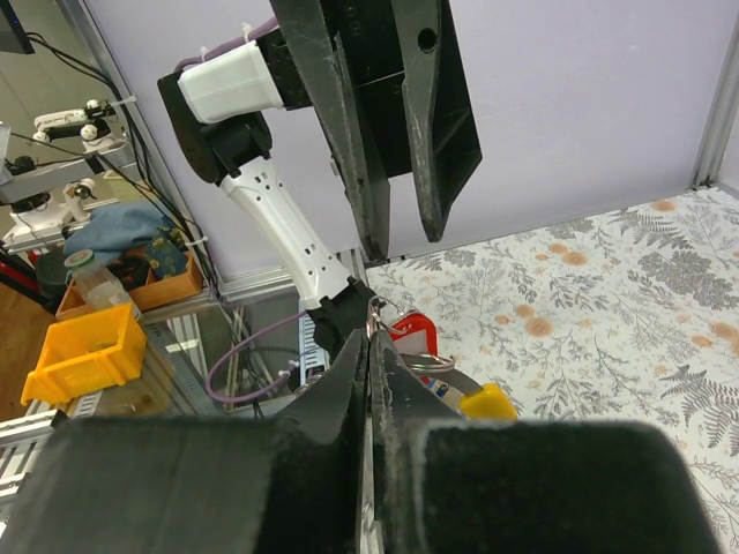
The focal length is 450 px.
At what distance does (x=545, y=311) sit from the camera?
2.293 ft

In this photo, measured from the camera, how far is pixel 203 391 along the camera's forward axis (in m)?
0.70

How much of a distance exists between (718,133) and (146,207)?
1.18m

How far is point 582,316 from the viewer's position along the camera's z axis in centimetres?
67.7

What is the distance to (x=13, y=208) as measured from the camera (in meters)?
1.17

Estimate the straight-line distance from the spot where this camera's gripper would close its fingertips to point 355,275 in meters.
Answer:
0.71

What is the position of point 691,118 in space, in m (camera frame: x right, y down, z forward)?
(0.603, -0.311, 0.848)

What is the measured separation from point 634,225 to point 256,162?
681mm

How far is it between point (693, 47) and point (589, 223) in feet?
1.10

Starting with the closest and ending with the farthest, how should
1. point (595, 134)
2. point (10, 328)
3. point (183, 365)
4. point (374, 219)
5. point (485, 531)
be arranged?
point (485, 531) < point (374, 219) < point (183, 365) < point (595, 134) < point (10, 328)

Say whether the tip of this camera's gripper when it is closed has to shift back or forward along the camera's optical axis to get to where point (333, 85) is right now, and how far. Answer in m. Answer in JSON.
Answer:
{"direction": "forward", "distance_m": 0.038}

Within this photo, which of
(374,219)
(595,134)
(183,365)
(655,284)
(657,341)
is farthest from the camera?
(595,134)

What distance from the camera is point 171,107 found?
482 mm

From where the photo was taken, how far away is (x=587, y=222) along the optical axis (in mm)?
853

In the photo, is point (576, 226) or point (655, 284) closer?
point (655, 284)

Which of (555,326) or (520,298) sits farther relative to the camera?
(520,298)

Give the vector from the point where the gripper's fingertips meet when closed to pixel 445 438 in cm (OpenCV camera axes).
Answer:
(0.6, -0.7, -11.6)

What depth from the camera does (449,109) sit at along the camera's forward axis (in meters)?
0.21

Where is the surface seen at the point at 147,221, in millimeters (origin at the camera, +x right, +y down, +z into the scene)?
(-494, -134, 980)

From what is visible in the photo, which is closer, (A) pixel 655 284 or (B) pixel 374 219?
(B) pixel 374 219

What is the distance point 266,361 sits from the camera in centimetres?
72.7

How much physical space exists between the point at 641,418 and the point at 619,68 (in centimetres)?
59.1

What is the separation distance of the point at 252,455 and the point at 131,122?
79.9cm

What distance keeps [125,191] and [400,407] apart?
4.222 feet

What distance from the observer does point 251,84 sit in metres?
0.40

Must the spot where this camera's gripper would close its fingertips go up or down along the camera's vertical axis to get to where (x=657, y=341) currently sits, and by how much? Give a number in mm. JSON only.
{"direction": "down", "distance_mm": 63}

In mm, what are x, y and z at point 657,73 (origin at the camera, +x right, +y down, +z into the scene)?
(500, -368, 787)
